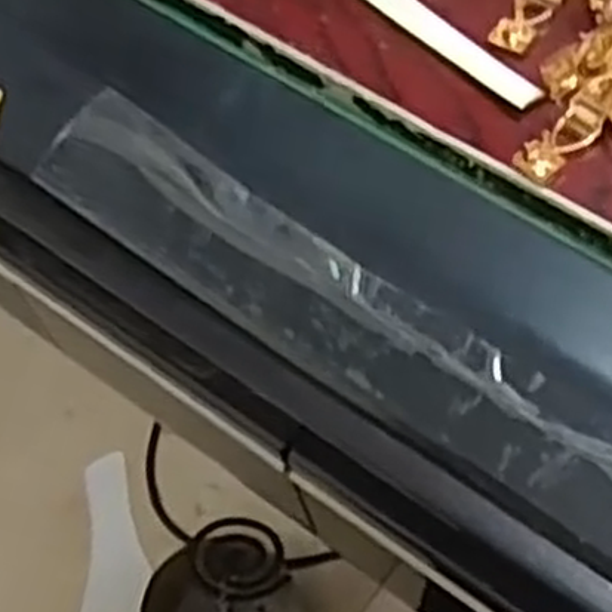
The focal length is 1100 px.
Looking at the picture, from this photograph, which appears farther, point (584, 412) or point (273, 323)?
point (273, 323)

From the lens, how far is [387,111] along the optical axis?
0.32 metres

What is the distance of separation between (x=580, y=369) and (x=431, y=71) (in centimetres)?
10.4

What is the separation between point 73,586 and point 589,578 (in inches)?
35.02

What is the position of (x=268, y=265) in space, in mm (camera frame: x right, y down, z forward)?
(-10, -10, 295)

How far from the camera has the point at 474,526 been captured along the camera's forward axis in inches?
10.55

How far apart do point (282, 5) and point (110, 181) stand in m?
0.08

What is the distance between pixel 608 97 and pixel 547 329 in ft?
0.23

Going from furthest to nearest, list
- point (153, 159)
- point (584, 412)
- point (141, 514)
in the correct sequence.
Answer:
point (141, 514) → point (153, 159) → point (584, 412)

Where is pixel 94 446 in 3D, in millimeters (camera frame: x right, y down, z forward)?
(-207, 140, 1100)

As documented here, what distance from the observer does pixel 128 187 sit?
31.7 cm

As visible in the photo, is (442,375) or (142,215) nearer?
(442,375)

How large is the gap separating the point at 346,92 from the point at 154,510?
832 mm

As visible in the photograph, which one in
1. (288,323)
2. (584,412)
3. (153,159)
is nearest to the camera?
(584,412)

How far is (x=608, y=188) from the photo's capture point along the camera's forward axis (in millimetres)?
292

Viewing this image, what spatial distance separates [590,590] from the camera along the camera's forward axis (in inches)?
9.96

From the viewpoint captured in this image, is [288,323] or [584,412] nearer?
[584,412]

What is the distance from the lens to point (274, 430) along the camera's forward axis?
0.31 m

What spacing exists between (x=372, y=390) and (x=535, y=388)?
41 mm

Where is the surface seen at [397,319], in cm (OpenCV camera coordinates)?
(2.4, 0.3, 28.1)

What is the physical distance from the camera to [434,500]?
0.896 ft

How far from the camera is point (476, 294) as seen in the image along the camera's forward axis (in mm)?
282

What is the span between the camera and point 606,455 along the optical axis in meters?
0.26
